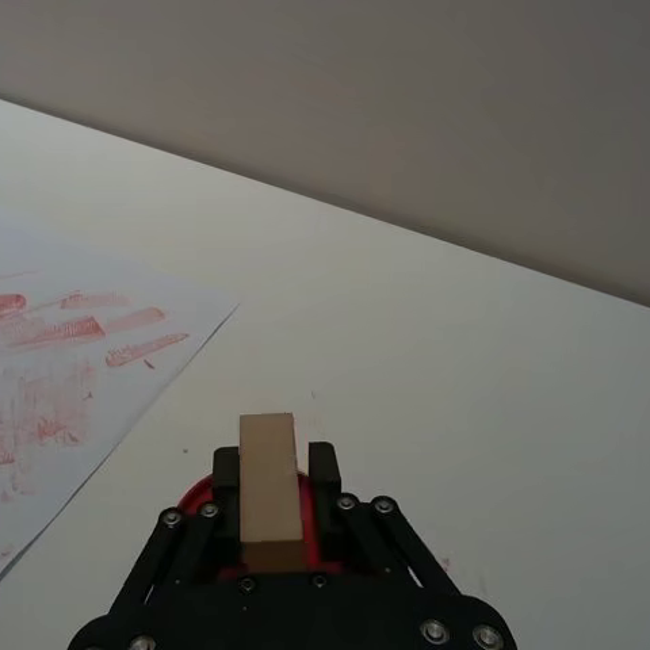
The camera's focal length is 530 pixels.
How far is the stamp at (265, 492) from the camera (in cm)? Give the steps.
True size ~ 1.6 cm
Opposite edges: (240, 494), (298, 490)
Apparent size = sqrt((298 - 240)**2 + (494 - 490)**2) = 58 px
Depth = focal length * true size / apparent size = 530 * 1.6 / 58 = 14.6 cm
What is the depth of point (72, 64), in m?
0.425
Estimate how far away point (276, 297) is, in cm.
29.3
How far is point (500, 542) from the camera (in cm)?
19.9
